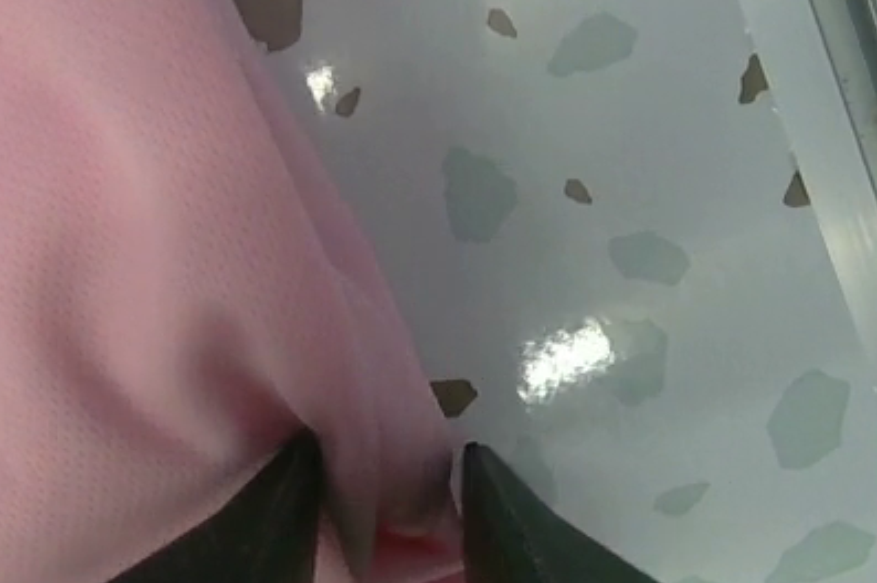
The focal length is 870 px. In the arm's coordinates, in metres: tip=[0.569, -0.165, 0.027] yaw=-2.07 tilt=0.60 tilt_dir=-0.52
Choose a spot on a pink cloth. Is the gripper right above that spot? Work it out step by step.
Pink cloth: pixel (18, 266)
Where the gripper would land: (384, 460)
Gap right in the image ≈ -0.057 m
Gap up in the image ≈ 0.034 m
Image right, in the arm's axes = (cos(yaw), sin(yaw)) = (cos(-2.07), sin(-2.07)) = (-0.479, -0.878)
Image up, in the arm's axes = (-sin(yaw), cos(yaw)) = (0.878, -0.479)
Move = gap right × image right + gap up × image up = -0.057 × (-0.479, -0.878) + 0.034 × (0.878, -0.479) = (0.057, 0.034) m
Goal = tip + move = (0.569, -0.165) + (0.057, 0.034) = (0.626, -0.131) m
Length of the move = √(0.057² + 0.034²) = 0.066 m
Lined up (within 0.02 m)? 0.066 ≥ 0.02, so no
